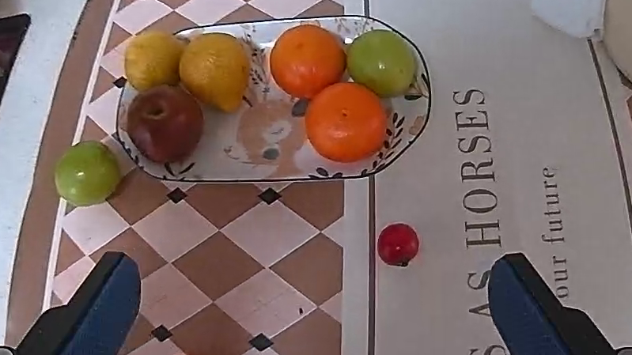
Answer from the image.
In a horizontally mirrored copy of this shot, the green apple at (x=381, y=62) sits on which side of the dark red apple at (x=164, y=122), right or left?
left

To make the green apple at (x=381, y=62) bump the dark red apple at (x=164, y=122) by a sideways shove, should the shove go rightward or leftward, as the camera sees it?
leftward

